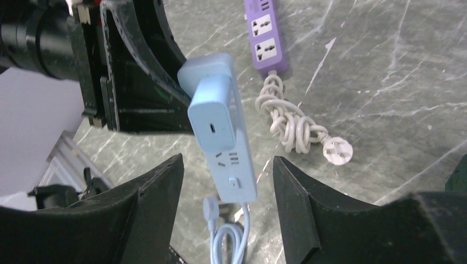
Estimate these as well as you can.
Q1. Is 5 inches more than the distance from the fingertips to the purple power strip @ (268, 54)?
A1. no

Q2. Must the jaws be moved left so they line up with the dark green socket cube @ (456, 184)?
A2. no

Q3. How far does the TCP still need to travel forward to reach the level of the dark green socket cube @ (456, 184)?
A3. 1.2 inches in the pointing direction.

